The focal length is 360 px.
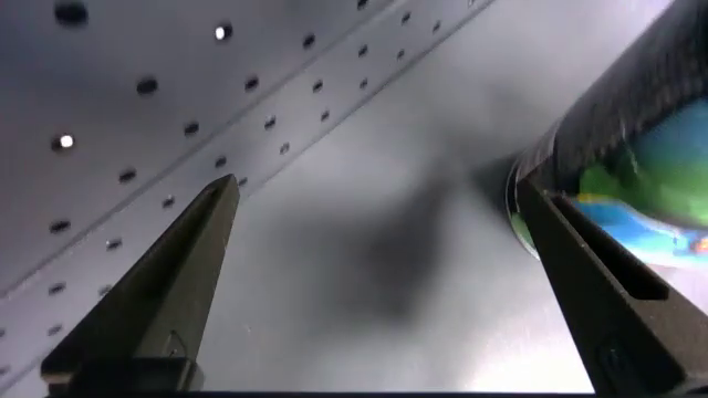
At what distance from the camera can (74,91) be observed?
0.09 m

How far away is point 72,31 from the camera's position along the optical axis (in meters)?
0.08

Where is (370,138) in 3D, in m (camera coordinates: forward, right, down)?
(0.180, 0.007, -0.033)

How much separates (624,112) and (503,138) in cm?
8.3

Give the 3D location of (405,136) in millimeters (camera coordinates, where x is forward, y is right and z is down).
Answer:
(178, 24, -34)

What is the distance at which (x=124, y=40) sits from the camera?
89mm

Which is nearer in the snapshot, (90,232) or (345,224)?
(90,232)

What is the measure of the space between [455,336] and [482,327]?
0.01 metres

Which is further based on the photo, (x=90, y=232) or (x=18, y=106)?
(x=90, y=232)

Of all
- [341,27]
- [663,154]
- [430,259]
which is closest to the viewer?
[663,154]

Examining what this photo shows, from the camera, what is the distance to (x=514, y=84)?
0.18 metres

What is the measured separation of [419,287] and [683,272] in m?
0.11

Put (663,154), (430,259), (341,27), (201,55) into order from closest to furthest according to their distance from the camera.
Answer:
(663,154)
(201,55)
(341,27)
(430,259)

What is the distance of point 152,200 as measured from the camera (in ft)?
0.44

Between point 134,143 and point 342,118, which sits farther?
point 342,118

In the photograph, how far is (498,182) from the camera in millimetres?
168

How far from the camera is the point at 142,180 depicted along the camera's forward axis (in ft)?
0.41

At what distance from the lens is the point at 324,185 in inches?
6.86

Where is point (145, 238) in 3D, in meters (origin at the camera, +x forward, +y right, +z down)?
(0.144, -0.085, 0.013)

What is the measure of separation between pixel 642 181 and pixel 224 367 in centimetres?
16.0

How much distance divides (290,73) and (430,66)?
0.08m

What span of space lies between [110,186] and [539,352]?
0.17 meters

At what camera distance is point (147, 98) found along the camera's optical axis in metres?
0.10
